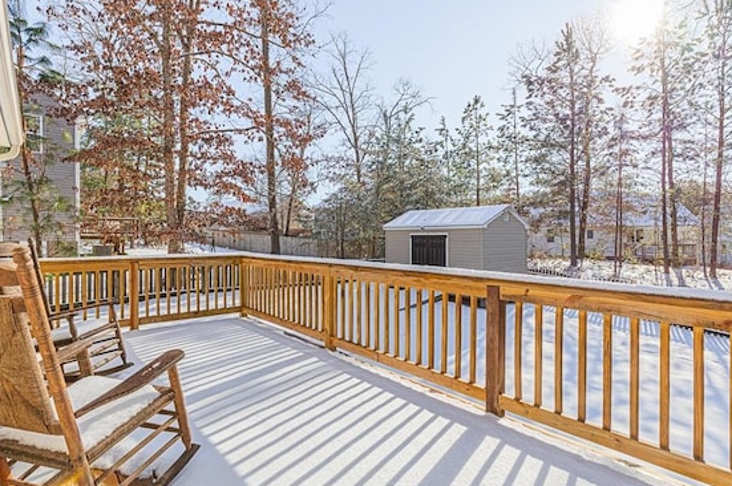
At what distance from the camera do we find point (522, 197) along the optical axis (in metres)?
17.6

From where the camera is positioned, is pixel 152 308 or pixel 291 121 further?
pixel 291 121

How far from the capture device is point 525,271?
13.0 metres

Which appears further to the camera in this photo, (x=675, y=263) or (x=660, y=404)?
(x=675, y=263)

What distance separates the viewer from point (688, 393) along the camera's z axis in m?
5.00

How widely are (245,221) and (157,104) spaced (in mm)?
3205

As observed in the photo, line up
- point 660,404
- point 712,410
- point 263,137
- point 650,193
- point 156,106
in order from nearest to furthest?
point 660,404 < point 712,410 < point 156,106 < point 263,137 < point 650,193

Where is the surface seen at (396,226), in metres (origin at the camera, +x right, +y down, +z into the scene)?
(0.95, -0.51, 13.28)

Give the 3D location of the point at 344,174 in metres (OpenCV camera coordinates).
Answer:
(-0.92, -2.86, 17.75)

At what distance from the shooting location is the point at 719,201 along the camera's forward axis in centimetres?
1298

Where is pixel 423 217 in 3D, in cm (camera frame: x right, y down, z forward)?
(177, -80, 1322)

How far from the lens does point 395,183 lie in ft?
55.8

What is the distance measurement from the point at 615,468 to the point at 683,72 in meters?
15.0

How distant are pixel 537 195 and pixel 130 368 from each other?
16.3m

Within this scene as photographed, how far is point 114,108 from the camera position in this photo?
8.62 m

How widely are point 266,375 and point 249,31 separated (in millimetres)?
8649

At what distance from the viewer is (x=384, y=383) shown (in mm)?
3392

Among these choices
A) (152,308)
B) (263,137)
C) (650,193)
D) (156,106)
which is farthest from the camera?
(650,193)

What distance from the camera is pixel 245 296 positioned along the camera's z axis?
19.3ft

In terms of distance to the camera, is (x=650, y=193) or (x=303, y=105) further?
(x=650, y=193)

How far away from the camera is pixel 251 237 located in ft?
70.9

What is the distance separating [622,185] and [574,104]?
3.45 meters

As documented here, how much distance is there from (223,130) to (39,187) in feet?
16.8
